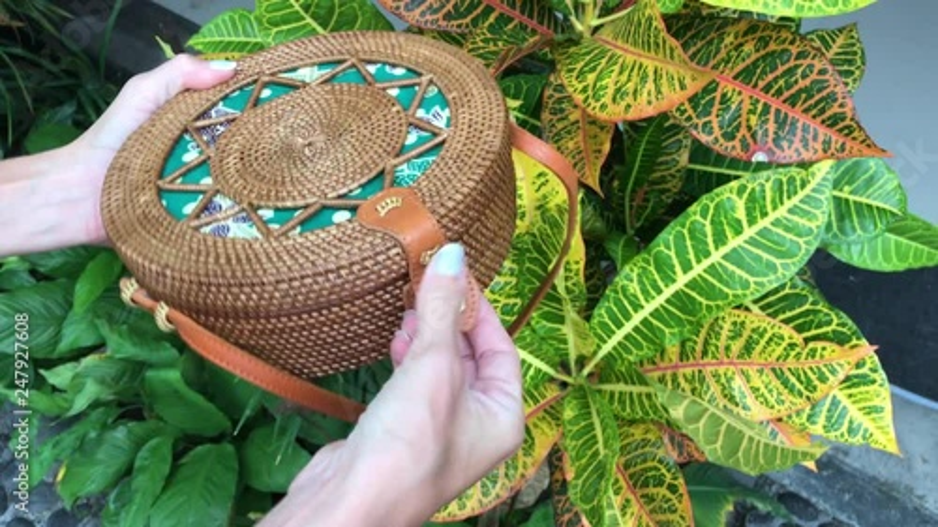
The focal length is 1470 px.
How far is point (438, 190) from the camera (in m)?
0.658
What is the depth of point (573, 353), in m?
0.813
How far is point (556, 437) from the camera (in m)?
0.813
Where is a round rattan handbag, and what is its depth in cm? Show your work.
Pixel: (316, 201)
Edges: (124, 291), (507, 115)
Size in pixels = sqrt((507 - 124)**2 + (291 - 115)**2) = 422 px
Actual size ~ 19.4 cm
Depth = focal length * actual size / size in pixels = 1470 * 19.4 / 422 = 67.6 cm
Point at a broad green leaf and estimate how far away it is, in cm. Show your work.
Pixel: (711, 261)
Edges: (588, 366), (828, 179)
Size in pixels = sqrt((828 - 588)**2 + (366 - 179)**2) = 304 px
Actual size ~ 15.4 cm
Depth = focal length * actual size / size in pixels = 1470 * 15.4 / 304 = 74.5 cm
